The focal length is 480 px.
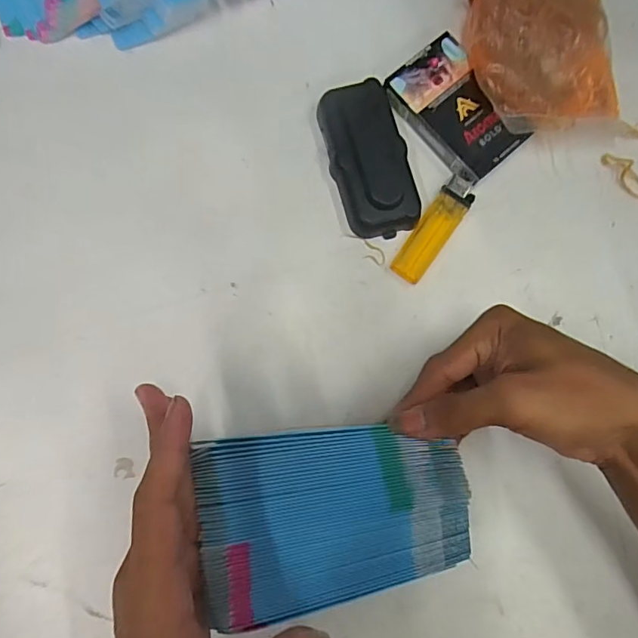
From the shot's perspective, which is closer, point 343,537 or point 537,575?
point 343,537

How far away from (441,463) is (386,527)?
4.5 cm

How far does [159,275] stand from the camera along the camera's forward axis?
0.328 meters

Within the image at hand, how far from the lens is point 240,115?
1.129 feet

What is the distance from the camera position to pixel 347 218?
337 millimetres

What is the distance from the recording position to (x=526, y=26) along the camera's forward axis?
33.6 centimetres

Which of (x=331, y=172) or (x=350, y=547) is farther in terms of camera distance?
(x=331, y=172)

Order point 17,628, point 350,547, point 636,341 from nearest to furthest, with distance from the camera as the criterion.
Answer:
point 350,547 < point 17,628 < point 636,341

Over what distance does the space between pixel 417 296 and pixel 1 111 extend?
1.014 ft

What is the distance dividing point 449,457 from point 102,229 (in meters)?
0.267

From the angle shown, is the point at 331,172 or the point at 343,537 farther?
the point at 331,172

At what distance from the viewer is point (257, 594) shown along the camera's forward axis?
0.249 meters

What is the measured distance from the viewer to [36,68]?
0.338m

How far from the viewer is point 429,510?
0.854 feet

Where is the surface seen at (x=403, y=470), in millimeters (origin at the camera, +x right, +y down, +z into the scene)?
(46, 83, 263)

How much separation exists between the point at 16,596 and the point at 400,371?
0.919 ft

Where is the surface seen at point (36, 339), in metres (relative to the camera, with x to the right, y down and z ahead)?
(-0.189, 0.014, 0.324)

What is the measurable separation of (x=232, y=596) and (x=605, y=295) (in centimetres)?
31.0

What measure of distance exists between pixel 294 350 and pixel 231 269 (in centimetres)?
7.1

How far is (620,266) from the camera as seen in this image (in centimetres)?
34.7

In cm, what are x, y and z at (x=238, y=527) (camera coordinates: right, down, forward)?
(-4.3, 11.0, 25.4)

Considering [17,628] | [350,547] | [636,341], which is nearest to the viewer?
[350,547]

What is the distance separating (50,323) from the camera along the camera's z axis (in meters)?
0.326
